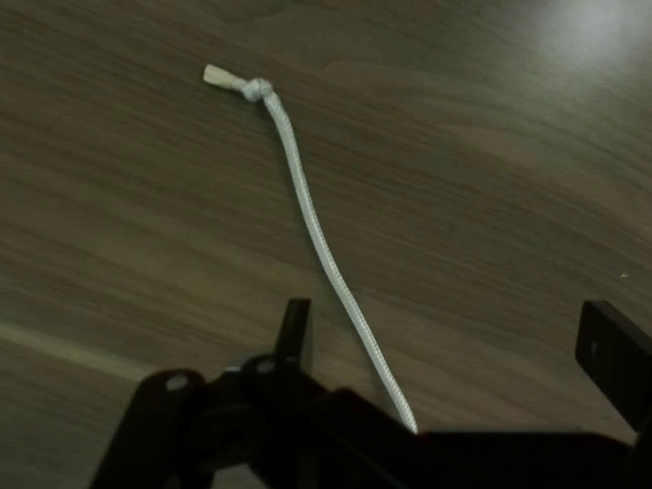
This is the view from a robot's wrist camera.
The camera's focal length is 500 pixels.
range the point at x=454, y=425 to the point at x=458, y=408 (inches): 0.4
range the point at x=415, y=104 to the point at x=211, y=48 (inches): 3.8
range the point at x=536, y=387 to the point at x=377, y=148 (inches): 6.4
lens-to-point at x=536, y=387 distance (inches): 10.9
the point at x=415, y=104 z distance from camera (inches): 9.3
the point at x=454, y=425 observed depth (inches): 11.0
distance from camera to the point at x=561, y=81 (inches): 9.4
